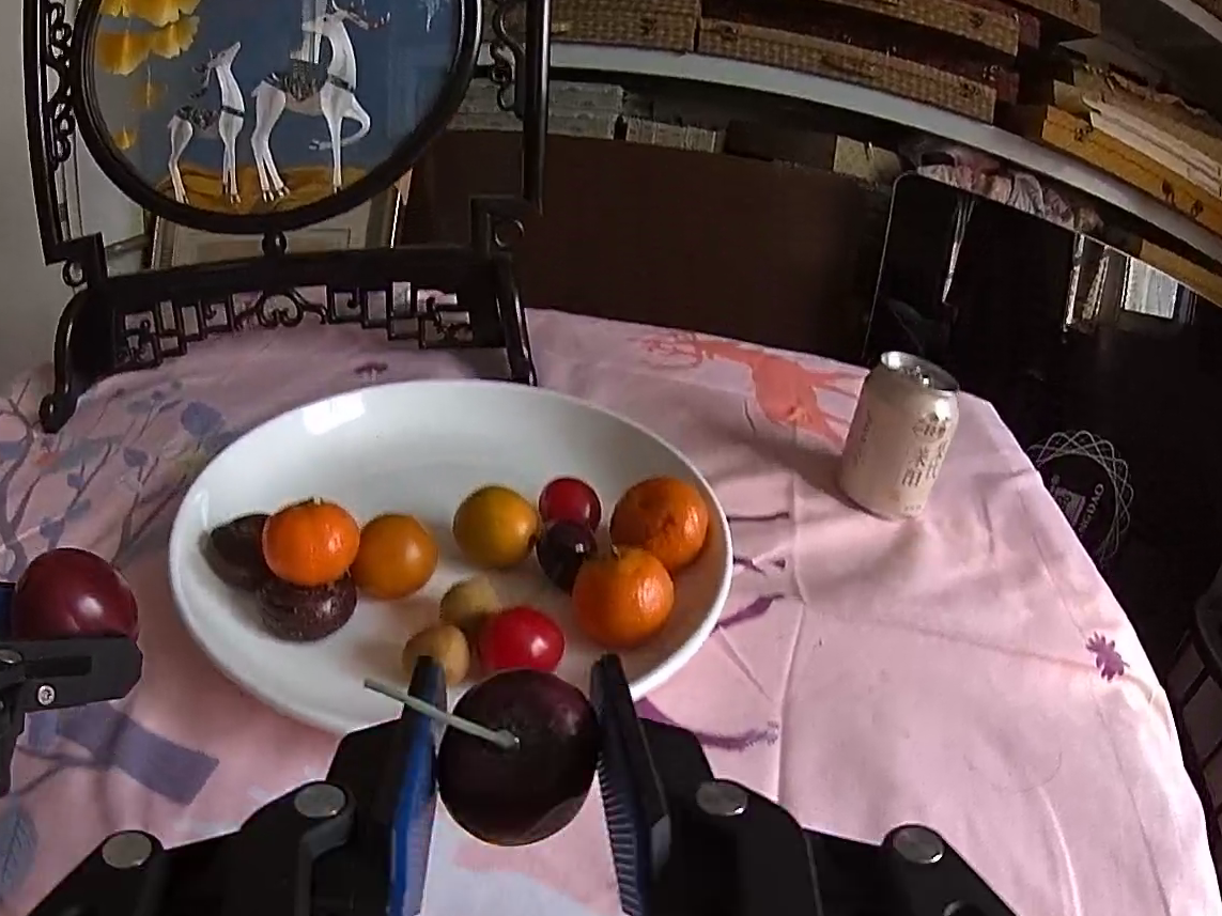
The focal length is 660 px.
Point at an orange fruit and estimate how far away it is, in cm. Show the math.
Position in the image: (308, 538)
Edge pixels: (304, 502), (318, 586)
Size in the image = √((318 - 304)² + (586 - 502)²) = 85 px
True size ≈ 3.3 cm
Distance = focal length × true size / size in the image = 660 × 3.3 / 85 = 25.6 cm
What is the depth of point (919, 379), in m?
0.336
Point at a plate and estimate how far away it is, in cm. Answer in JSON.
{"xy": [403, 446], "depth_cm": 38.0}
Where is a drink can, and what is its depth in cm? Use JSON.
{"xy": [908, 402], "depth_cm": 32.9}
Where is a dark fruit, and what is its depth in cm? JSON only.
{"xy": [505, 798], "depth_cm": 9.6}
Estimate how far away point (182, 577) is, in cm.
24.7
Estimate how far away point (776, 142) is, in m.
1.011
